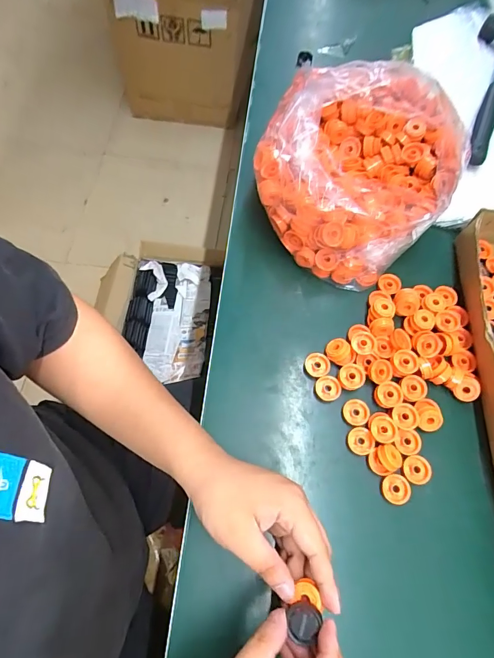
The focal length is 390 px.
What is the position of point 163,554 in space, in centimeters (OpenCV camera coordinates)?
(-13.2, 35.6, 60.9)

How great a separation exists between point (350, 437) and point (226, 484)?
146mm

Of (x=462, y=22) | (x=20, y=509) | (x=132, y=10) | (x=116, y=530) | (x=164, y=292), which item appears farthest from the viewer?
(x=132, y=10)

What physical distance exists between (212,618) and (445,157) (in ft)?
1.74

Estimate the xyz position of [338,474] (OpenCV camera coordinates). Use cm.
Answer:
(8.9, 14.1, 37.4)

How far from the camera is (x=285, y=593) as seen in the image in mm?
285

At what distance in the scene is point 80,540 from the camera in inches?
12.31

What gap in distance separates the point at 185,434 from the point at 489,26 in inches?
26.57

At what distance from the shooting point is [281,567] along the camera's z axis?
0.944 feet

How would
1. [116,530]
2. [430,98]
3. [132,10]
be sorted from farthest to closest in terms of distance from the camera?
[132,10]
[430,98]
[116,530]

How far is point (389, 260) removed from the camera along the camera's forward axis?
0.43 metres

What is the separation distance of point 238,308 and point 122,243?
4.062 ft

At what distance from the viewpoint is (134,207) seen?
1.47 m

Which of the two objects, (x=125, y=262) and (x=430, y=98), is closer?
(x=430, y=98)

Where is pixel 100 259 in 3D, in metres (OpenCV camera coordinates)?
(-0.598, -0.284, 1.578)

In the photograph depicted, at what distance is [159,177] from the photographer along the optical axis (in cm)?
147.4

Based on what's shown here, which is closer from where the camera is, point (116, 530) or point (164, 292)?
point (116, 530)

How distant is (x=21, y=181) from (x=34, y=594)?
1.72 m

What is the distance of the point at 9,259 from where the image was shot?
31.2 cm

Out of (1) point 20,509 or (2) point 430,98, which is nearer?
(1) point 20,509

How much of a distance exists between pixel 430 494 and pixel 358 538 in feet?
0.27

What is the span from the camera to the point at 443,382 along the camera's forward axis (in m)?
0.40

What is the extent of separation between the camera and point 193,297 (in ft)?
3.65
